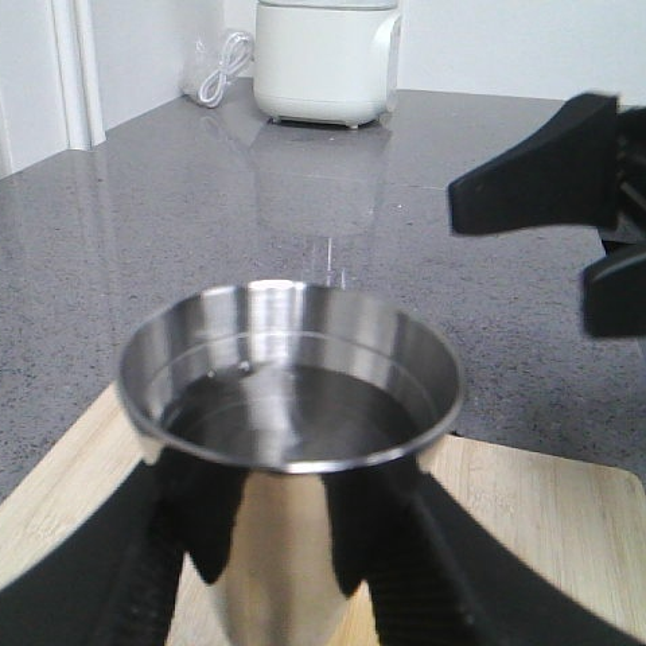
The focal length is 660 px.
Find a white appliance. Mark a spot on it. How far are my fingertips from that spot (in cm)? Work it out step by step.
Where the fingertips would meet: pixel (279, 484), depth ≈ 11.6 cm
White appliance: pixel (325, 53), depth ≈ 94.3 cm
Ahead = object depth - fingertip depth = 94.3 - 11.6 = 82.7 cm
Right of the fingertips ≈ 6.1 cm
Down from the fingertips ≈ -37.7 cm
Distance = sqrt(ahead^2 + right^2 + down^2) = sqrt(82.7^2 + 6.1^2 + (-37.7)^2) = 91.1 cm
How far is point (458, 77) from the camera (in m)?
1.276
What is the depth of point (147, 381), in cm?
9.8
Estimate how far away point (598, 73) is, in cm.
122.6
